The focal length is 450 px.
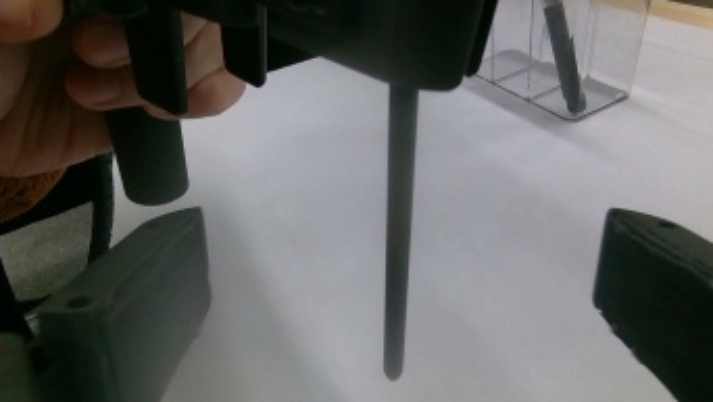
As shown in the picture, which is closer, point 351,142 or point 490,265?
point 490,265

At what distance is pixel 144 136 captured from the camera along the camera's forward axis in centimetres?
15.7

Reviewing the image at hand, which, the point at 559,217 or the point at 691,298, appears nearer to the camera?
the point at 691,298

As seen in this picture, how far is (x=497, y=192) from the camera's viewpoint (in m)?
0.268

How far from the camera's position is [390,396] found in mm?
184

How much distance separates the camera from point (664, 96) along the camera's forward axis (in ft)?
1.022

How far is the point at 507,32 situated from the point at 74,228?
166.1cm

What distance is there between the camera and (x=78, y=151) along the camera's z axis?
0.168 m

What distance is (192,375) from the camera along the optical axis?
0.210 meters

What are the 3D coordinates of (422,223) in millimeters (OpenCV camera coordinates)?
(38, 13, 260)

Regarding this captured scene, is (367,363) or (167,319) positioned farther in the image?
(367,363)

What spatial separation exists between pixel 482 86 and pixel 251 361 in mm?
279

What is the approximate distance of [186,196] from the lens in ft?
1.084

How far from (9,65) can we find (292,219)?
17.0cm

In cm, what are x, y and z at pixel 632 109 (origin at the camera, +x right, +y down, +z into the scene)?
(19.0, -6.3, 30.7)

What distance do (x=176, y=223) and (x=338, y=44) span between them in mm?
44

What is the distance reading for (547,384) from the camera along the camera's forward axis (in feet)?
0.578
